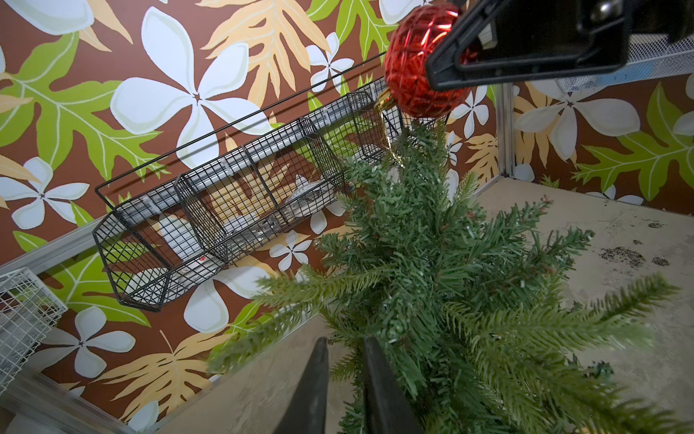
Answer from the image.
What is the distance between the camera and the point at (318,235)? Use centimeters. Around 59.1 cm.
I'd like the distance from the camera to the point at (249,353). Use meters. Maybe 0.089 m.
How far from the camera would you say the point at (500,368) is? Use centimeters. Around 15.1 cm.
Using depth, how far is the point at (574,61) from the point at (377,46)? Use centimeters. Approximately 48.1 cm.
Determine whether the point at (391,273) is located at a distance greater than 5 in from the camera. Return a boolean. True
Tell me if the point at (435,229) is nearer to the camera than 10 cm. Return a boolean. False
